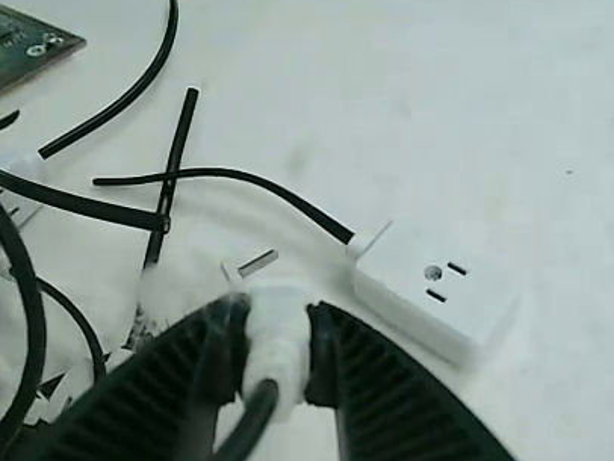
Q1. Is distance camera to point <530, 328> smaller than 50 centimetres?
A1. yes

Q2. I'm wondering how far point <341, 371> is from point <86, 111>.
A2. 25.0 centimetres

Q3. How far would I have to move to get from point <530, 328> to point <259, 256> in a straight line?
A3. 10.0 centimetres

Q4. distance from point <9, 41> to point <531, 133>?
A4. 26.8 centimetres

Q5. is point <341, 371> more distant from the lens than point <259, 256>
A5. no

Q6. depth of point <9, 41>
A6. 35.8 centimetres

